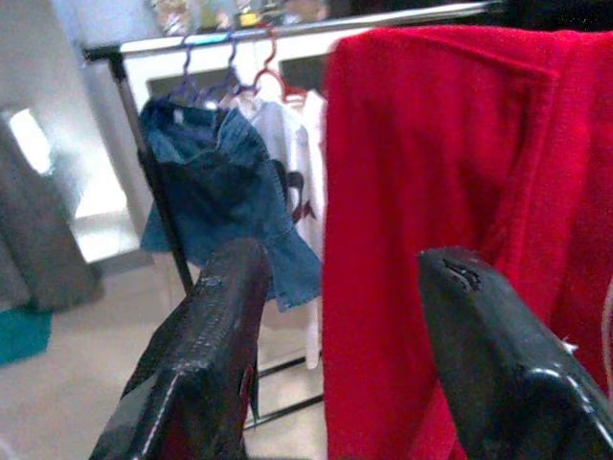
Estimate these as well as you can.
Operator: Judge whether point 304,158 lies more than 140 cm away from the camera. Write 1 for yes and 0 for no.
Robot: 0
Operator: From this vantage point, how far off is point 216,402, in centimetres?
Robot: Looks like 6.2 cm.
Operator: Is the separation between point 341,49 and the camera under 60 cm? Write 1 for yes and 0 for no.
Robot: 1
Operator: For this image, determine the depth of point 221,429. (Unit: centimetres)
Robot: Its depth is about 6.5 cm.
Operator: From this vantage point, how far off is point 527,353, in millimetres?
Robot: I'd say 61 mm.
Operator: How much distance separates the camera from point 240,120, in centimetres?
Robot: The depth is 60.0 cm.
